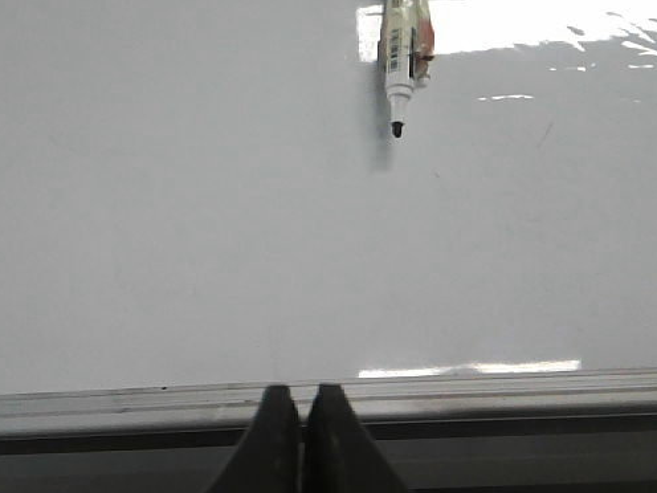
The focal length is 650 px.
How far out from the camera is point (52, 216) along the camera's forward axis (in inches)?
13.18

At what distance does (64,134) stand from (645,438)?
1.100 ft

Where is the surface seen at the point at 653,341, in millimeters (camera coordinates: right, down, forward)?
(159, 46, 330)

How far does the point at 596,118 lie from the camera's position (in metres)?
0.359

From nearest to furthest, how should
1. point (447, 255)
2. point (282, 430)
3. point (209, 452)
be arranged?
point (282, 430)
point (209, 452)
point (447, 255)

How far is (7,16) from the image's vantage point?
36.3 cm

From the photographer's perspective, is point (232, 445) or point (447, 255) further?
point (447, 255)

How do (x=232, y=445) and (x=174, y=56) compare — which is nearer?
(x=232, y=445)

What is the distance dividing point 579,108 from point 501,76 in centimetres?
4.5

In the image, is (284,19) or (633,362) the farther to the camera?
(284,19)

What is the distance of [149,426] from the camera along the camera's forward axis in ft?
1.010

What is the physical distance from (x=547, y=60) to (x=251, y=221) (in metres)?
0.186

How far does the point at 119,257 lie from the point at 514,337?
0.664 ft

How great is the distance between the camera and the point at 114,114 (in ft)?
1.150

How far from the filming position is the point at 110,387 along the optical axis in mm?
315

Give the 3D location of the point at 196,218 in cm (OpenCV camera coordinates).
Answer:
(-6.9, -1.5, 33.7)

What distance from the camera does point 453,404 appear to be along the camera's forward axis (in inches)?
12.44

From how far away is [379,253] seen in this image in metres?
0.336

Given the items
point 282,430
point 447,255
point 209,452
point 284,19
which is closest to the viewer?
point 282,430

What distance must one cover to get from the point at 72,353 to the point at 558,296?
24.3 cm

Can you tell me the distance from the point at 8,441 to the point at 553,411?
0.259 metres

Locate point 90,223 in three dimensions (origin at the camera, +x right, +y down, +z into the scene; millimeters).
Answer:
(-123, -12, 335)

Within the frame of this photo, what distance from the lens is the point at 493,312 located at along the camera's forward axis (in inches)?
13.01
